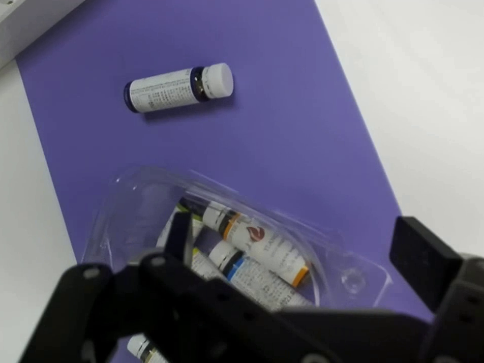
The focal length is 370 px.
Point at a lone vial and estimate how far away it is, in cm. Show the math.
Position in the image: (167, 90)
Edge pixels: (124, 98), (233, 78)
Apparent size = sqrt((233 - 124)^2 + (98 - 78)^2) = 111 px
Physical size ≈ 8.0 cm
Depth = focal length * physical size / apparent size = 370 * 8.0 / 111 = 26.7 cm
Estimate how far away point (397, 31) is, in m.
0.219
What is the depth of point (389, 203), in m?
0.224
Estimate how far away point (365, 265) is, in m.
0.230
